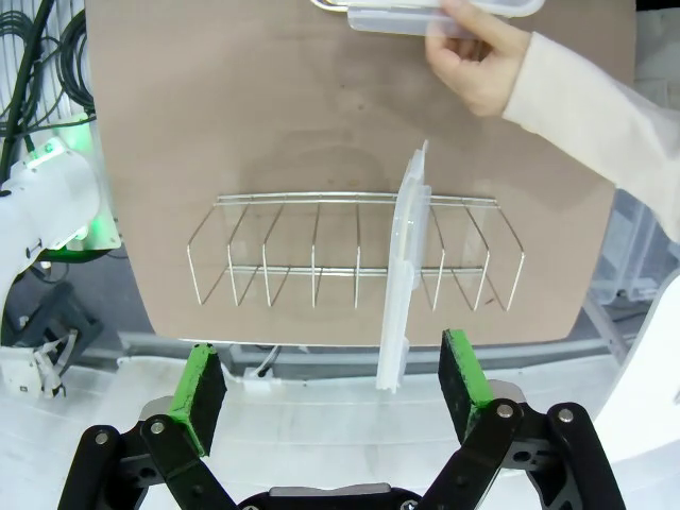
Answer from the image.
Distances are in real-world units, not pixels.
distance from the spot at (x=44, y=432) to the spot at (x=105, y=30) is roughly 207.6 centimeters
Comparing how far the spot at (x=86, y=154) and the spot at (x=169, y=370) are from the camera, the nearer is the spot at (x=86, y=154).
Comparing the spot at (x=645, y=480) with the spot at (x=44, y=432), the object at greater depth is the spot at (x=44, y=432).
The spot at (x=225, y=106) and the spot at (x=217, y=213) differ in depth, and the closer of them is the spot at (x=225, y=106).
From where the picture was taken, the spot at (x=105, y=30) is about 31.1 centimeters away.
